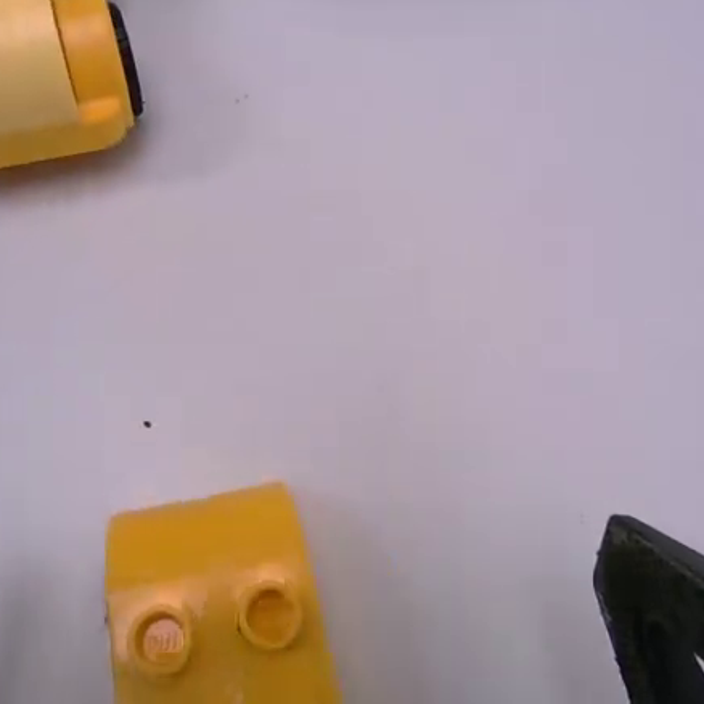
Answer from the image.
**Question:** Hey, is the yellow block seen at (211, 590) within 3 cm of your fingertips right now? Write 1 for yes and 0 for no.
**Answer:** 1

